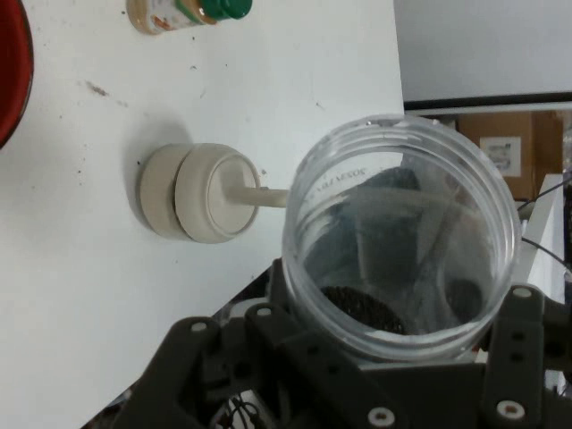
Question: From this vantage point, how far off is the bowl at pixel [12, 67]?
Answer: 12.1 in

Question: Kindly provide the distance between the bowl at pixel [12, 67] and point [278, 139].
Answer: 13.4 in

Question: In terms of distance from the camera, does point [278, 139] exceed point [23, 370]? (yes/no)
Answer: yes

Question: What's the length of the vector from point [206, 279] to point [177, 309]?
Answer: 1.7 in

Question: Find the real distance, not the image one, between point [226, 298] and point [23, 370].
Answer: 8.4 in

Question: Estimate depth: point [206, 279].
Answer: 20.8 in

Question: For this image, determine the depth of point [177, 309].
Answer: 19.7 in

